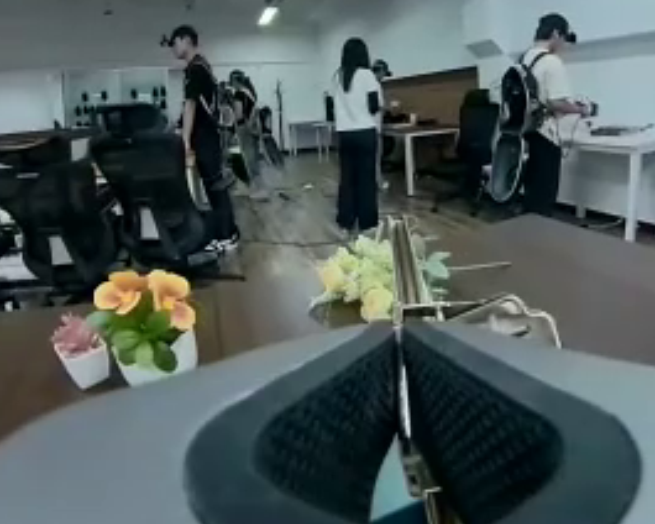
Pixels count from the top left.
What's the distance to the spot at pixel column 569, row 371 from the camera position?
The camera sees the spot at pixel column 569, row 371 at a depth of 0.07 m.
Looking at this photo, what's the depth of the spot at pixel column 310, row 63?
Seen from the camera, the spot at pixel column 310, row 63 lies at a depth of 4.59 m.
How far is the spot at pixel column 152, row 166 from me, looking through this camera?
The depth at the spot at pixel column 152, row 166 is 1.63 m.
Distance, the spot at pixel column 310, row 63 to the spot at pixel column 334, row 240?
The vector from the spot at pixel column 310, row 63 to the spot at pixel column 334, row 240 has a length of 3.07 m.
